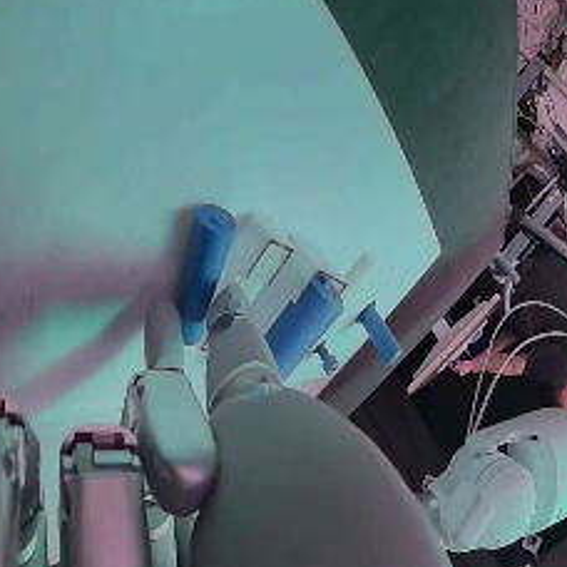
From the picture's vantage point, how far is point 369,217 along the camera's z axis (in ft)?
0.661

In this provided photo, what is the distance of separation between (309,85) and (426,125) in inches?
3.85

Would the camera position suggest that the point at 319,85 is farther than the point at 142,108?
Yes

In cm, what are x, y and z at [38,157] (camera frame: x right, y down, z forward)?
(-6.0, -3.0, 7.1)

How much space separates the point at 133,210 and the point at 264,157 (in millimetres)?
51

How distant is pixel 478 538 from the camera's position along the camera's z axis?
11.26 inches

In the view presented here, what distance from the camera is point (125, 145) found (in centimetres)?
8.7

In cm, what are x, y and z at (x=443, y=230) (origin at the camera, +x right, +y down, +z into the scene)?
(15.3, -4.7, 31.1)

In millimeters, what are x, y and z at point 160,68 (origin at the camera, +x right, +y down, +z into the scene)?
(-30, -48, 82)

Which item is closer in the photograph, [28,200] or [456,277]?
[28,200]

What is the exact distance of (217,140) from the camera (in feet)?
0.353

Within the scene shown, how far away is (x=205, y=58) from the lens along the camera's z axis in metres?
0.089

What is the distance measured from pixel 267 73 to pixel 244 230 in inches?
2.03

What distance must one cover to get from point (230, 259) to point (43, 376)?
8.6 cm

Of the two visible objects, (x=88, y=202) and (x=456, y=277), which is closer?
(x=88, y=202)

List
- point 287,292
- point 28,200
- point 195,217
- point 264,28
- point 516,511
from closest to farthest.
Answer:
point 28,200 < point 264,28 < point 195,217 < point 287,292 < point 516,511

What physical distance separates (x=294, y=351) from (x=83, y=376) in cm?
10.3

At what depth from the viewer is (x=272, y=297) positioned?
0.518ft

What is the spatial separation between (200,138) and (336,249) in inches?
4.47

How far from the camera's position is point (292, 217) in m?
0.156

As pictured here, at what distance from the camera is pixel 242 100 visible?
0.345ft

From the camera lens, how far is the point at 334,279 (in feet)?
0.588

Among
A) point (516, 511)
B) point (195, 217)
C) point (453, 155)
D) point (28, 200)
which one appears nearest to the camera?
point (28, 200)
